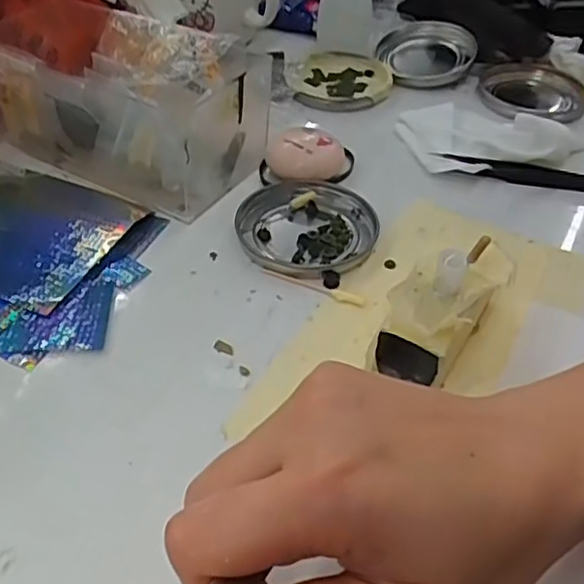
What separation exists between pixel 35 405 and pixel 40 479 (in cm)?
3.8

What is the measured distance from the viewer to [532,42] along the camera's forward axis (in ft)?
1.734

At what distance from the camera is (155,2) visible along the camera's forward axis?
490mm

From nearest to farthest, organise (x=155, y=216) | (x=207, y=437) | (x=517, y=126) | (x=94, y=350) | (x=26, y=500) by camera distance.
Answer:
(x=26, y=500) < (x=207, y=437) < (x=94, y=350) < (x=155, y=216) < (x=517, y=126)

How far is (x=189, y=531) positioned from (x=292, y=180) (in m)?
0.266

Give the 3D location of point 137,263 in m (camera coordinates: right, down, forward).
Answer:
(-0.084, -0.015, 0.353)

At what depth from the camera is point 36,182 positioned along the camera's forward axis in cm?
40.9

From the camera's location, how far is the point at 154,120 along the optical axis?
345 millimetres

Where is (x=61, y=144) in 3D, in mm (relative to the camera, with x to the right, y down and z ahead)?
(-146, -93, 406)

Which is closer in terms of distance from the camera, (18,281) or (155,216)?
(18,281)

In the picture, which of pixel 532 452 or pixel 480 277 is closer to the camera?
pixel 532 452

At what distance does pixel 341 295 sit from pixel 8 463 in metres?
0.174

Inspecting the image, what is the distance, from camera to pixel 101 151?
389 millimetres

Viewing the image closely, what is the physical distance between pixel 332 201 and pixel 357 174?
4.6 centimetres

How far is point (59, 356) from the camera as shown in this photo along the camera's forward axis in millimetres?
304

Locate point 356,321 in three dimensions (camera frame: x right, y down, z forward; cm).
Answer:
(3.2, 1.5, 33.1)

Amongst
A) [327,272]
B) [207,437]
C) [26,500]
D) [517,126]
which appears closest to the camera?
[26,500]

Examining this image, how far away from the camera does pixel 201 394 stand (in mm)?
295

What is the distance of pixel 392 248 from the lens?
1.191ft

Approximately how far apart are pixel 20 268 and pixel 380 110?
0.906 feet

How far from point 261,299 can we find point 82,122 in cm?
15.5

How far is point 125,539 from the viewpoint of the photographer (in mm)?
244
